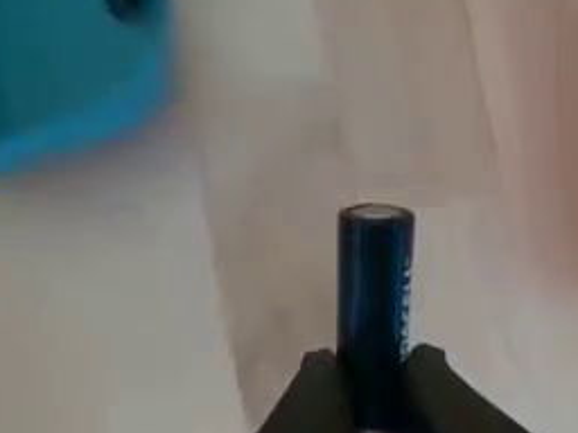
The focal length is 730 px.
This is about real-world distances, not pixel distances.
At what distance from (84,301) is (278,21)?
0.11m

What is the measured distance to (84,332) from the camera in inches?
9.41

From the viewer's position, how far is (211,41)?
24.7 cm

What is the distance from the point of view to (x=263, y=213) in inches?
9.58

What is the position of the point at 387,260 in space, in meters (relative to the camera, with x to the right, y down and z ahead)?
(0.013, 0.006, 0.094)

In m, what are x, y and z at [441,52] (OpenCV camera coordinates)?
(0.052, -0.055, 0.252)

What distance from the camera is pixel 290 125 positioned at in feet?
0.82

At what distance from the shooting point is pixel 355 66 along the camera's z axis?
0.25m

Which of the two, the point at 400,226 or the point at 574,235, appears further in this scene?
the point at 574,235

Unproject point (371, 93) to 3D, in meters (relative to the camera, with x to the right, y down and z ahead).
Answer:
(0.028, -0.041, 0.251)

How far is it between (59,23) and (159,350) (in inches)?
4.37

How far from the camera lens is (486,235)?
0.25 metres

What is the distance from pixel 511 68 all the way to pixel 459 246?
2.50 inches

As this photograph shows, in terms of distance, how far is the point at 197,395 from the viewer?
238 millimetres

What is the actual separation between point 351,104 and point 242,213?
5.2 cm

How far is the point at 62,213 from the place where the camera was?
240mm

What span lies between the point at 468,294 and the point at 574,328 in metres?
0.04

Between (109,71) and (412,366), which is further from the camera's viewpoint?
(109,71)

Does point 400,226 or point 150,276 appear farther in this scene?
point 150,276

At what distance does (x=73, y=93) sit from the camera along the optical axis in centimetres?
24.0

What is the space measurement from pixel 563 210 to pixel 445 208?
1.60 inches
